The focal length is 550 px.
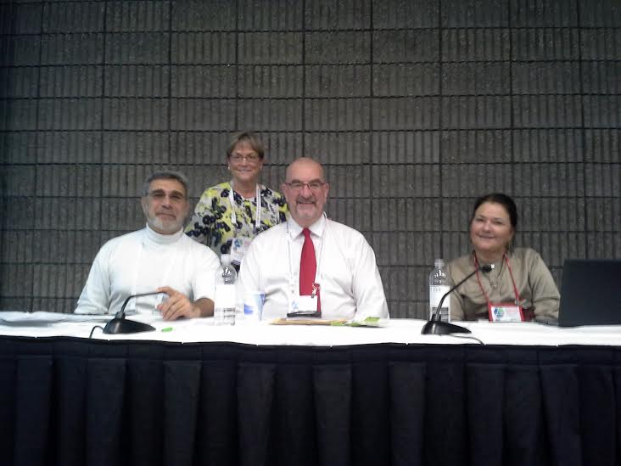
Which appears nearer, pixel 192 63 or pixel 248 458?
pixel 248 458

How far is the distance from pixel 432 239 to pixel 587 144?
1.35 m

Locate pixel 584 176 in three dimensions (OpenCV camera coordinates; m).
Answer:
(2.05, -0.42, 4.15)

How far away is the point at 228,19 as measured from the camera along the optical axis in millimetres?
4336

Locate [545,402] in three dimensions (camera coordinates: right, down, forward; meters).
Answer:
(0.63, 0.46, 1.49)

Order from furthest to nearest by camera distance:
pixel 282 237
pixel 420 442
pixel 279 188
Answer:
pixel 279 188 > pixel 282 237 > pixel 420 442

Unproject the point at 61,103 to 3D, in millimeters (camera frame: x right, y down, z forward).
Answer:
(-1965, -1025, 4375)

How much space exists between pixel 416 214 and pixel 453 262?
1381mm

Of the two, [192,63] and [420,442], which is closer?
[420,442]

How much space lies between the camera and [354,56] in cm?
427

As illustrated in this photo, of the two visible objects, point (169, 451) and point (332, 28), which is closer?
point (169, 451)

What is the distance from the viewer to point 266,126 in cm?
430

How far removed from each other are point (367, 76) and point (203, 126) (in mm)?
1333

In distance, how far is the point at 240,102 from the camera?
4.31 metres

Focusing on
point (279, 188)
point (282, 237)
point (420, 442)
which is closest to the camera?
point (420, 442)

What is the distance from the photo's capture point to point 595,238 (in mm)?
4156

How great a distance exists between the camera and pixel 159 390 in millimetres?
1560

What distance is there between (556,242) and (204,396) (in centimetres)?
340

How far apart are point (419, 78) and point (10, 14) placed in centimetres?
328

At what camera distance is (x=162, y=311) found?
2.24 meters

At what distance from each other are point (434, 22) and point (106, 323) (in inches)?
137

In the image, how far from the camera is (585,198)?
414 centimetres

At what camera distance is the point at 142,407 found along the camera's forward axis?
5.09ft
